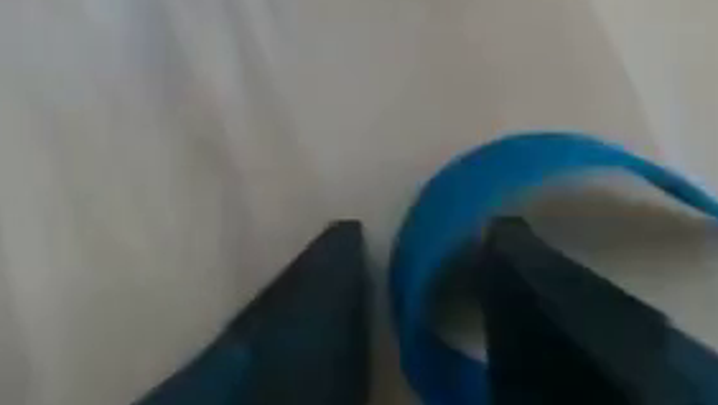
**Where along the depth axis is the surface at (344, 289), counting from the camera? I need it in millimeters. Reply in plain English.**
The surface at (344, 289) lies at roughly 84 millimeters from the camera.

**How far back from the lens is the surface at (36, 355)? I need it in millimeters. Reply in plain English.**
The surface at (36, 355) is at a depth of 101 millimeters.

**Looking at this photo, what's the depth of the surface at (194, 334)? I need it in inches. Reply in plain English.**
From where the picture was taken, the surface at (194, 334) is about 4.0 inches away.

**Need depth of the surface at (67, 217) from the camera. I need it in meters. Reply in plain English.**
From the lens, the surface at (67, 217) is about 0.104 meters away.

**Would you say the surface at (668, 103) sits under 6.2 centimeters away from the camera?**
No.

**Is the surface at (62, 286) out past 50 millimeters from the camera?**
Yes.

